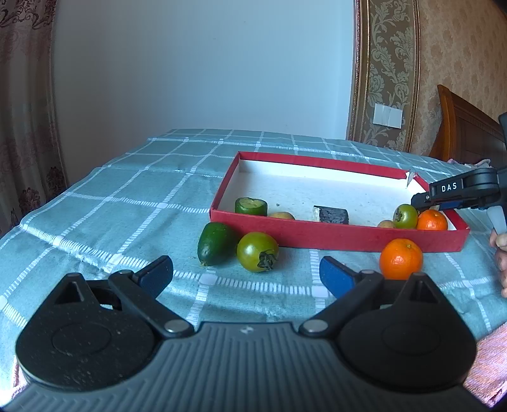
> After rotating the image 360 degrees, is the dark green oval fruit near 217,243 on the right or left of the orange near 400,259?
left
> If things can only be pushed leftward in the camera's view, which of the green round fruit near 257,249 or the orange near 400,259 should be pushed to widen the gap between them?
the green round fruit
